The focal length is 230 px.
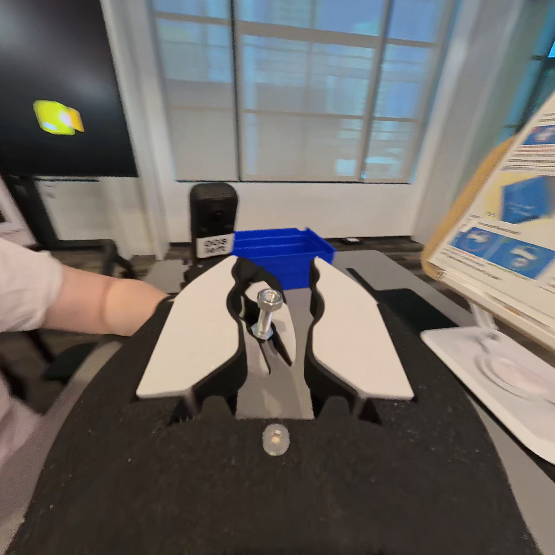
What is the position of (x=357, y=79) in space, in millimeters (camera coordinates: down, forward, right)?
(-2164, 2550, 872)

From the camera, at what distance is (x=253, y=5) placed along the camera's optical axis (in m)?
2.144

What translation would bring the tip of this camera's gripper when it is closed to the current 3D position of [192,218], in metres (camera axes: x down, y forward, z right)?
(-0.046, 0.077, -0.080)

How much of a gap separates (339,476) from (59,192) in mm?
3415

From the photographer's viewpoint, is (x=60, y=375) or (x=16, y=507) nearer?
(x=16, y=507)

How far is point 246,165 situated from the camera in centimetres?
273.3

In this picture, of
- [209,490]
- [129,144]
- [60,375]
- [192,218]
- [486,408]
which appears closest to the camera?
[209,490]

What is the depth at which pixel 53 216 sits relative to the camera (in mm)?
2497

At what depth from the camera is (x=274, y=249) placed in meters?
0.737

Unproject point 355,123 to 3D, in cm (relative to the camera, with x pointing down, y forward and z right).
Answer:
(-181.3, 274.2, 92.4)

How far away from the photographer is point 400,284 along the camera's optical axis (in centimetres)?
62.5

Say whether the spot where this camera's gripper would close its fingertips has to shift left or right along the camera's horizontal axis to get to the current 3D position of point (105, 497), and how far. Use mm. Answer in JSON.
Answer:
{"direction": "left", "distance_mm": 29}

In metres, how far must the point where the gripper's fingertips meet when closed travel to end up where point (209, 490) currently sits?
0.113

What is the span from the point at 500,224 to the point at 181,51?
10.015ft

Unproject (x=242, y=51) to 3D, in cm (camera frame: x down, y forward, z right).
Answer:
(-221.0, 227.5, -34.0)

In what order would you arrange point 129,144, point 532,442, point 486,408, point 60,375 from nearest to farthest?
point 532,442, point 486,408, point 60,375, point 129,144

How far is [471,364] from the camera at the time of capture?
1.255 ft

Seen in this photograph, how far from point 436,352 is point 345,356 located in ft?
1.418

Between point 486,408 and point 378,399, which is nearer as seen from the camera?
point 378,399

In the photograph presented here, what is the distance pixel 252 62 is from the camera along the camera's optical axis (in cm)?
233.0

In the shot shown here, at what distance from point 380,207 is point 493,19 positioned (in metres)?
1.926

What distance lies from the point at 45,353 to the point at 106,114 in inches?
49.09

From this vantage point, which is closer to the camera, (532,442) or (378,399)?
(378,399)

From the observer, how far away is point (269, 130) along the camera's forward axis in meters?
2.615

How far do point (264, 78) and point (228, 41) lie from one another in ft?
1.398

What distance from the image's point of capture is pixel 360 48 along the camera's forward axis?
2.433 m

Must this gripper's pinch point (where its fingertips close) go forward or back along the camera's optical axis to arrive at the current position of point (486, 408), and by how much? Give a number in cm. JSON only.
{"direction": "forward", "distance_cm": 17.8}
